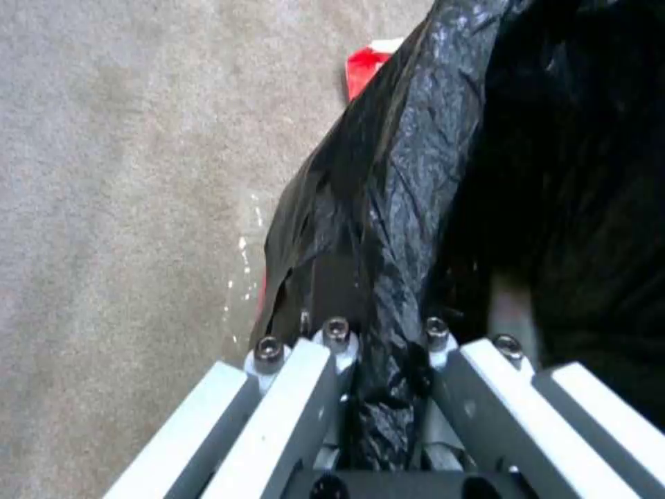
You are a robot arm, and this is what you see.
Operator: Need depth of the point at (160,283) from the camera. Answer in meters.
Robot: 0.355 m
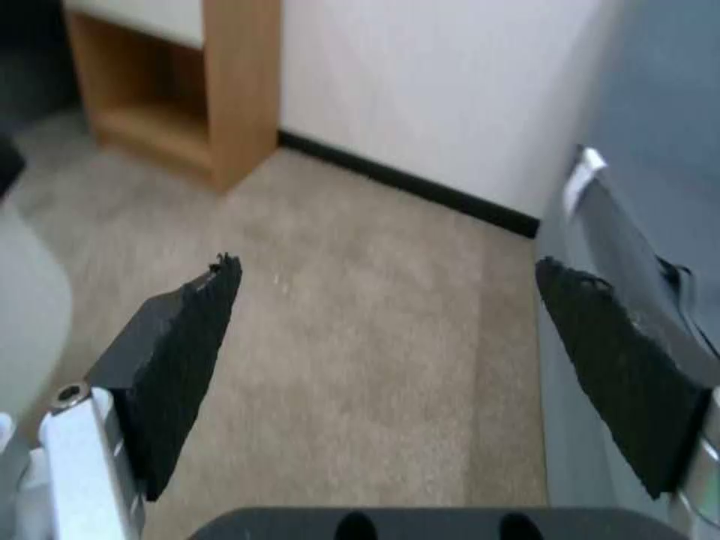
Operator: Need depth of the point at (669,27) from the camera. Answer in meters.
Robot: 0.660 m
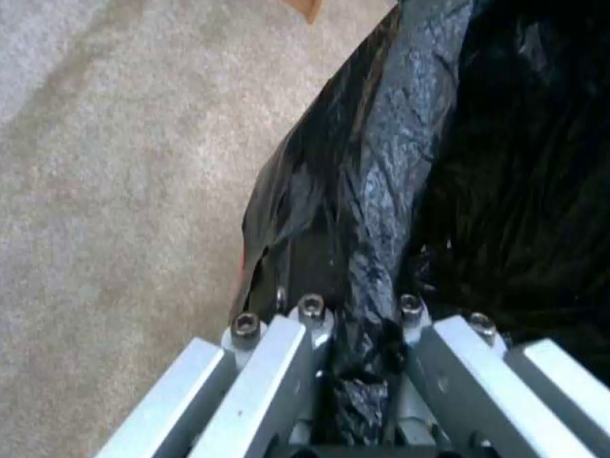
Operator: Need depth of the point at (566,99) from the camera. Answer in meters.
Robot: 0.182 m
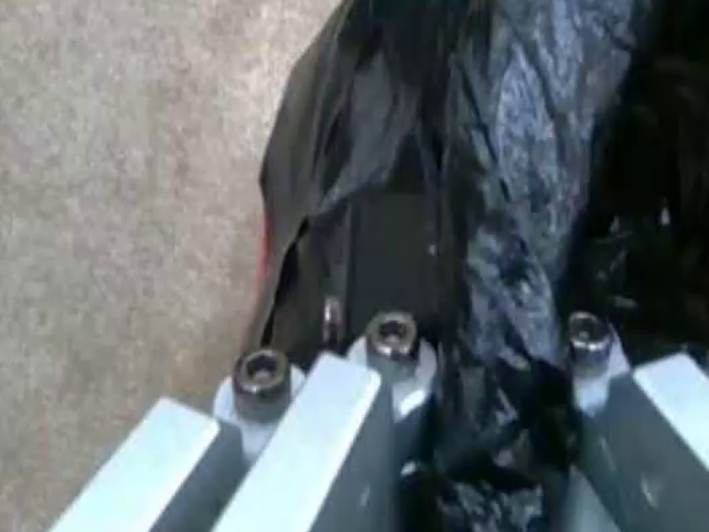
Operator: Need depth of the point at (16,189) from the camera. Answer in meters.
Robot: 0.388 m
